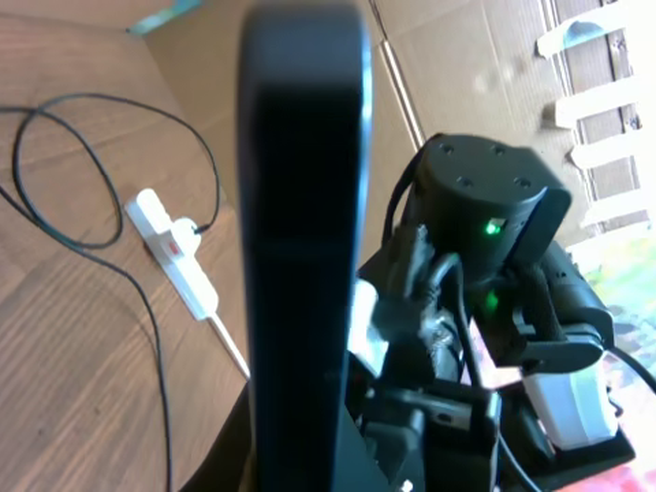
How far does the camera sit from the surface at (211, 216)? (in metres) 0.865 metres
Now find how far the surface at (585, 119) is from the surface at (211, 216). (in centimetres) 79.7 centimetres
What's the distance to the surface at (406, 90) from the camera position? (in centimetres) 92.1 centimetres
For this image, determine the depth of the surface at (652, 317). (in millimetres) 1145 millimetres
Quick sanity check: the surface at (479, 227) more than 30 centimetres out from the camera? no
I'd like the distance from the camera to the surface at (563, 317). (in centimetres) 25.2 centimetres
